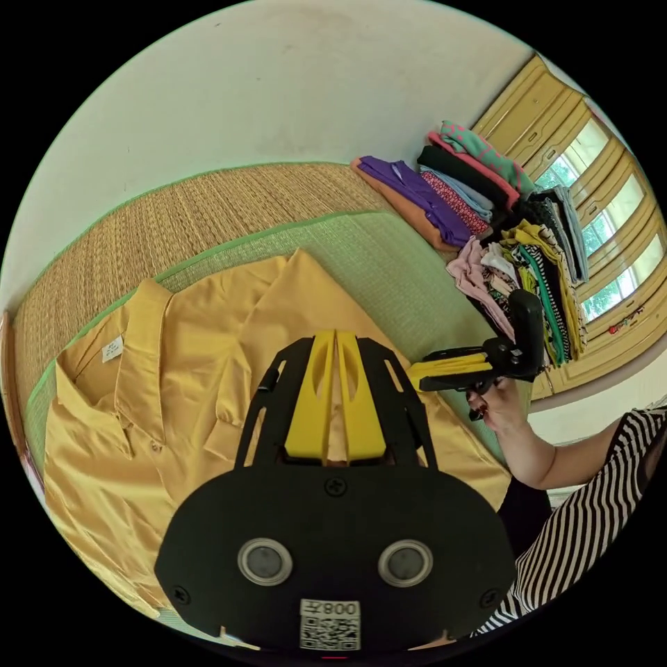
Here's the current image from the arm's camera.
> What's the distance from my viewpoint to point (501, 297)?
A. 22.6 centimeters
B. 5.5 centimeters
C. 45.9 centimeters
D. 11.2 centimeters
C
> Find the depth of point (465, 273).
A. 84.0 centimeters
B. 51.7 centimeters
B
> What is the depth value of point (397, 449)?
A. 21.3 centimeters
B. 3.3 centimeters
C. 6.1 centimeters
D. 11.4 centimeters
C
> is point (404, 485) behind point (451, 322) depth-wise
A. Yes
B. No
B
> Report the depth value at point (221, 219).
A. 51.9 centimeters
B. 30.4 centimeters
B
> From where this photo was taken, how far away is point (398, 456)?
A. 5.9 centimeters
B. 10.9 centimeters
A
